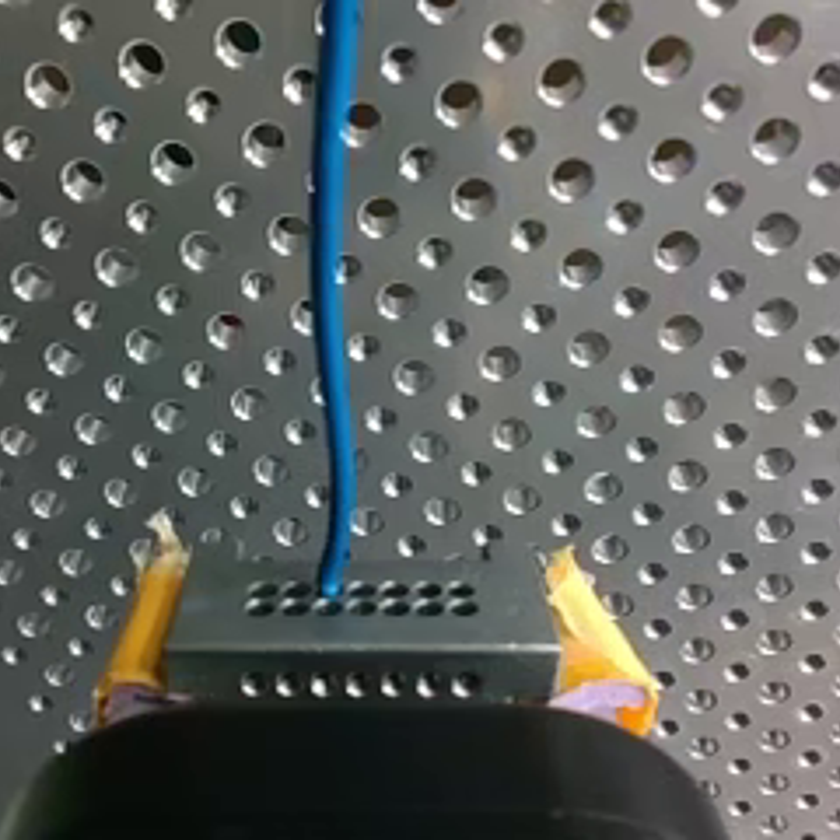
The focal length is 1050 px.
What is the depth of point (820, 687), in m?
0.30
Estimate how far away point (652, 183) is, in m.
0.22
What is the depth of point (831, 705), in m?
0.30
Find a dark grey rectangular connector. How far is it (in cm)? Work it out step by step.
Pixel: (435, 631)
Edge pixels: (177, 626), (554, 630)
Span in the image = √((554 − 177)² + (630 − 626)²) = 377 px
True span ≈ 4.0 cm
Distance = focal length × true span ÷ span in the image = 1050 × 4.0 ÷ 377 = 11.1 cm
